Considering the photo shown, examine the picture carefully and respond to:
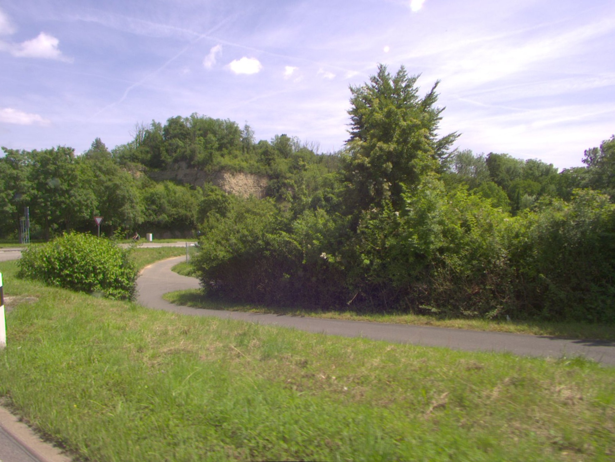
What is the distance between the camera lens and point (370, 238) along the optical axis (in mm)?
12939

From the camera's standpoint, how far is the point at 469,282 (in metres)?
11.1

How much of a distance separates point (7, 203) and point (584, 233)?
5837 centimetres

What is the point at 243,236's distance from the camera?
53.3 feet

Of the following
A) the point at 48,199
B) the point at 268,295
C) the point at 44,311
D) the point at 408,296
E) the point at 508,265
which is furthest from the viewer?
the point at 48,199

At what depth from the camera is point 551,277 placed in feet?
31.4

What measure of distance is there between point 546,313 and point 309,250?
23.9 feet

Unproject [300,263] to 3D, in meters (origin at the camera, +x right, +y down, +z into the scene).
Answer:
(-0.29, 1.16, 13.97)

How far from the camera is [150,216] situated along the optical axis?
7417cm

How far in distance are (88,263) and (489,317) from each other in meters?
10.7

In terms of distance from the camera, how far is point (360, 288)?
1256cm

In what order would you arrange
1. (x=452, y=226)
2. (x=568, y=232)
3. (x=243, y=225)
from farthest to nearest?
(x=243, y=225) → (x=452, y=226) → (x=568, y=232)

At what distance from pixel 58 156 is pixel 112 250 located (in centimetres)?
4886

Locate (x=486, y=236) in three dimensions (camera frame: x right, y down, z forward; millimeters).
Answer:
(4926, 167, 10678)

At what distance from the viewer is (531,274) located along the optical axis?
9.96 m

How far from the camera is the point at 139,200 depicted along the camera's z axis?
216 ft

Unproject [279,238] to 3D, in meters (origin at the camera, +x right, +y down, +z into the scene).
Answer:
(-1.08, 0.28, 14.23)

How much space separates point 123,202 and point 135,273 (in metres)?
49.3

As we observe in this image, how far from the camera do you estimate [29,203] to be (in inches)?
2105

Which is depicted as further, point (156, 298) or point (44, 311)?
point (156, 298)

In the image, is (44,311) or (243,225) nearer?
(44,311)

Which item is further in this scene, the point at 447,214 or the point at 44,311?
the point at 447,214

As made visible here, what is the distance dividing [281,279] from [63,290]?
735 cm
